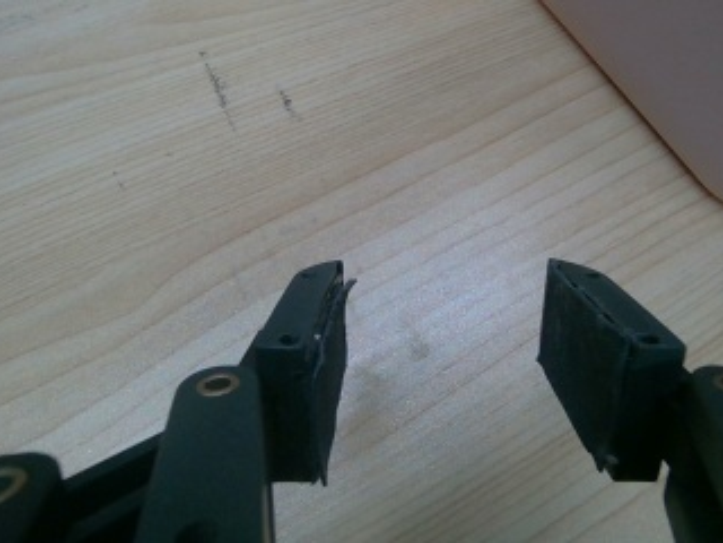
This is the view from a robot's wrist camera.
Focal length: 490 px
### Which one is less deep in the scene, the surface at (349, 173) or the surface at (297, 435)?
surface at (297, 435)

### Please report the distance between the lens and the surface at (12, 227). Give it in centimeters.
16.5

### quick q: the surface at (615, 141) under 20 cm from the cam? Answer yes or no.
Yes

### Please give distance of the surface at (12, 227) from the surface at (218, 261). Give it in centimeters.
7.0

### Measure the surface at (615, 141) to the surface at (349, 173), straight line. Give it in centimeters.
9.4

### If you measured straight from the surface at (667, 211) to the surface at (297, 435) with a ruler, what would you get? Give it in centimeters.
14.4

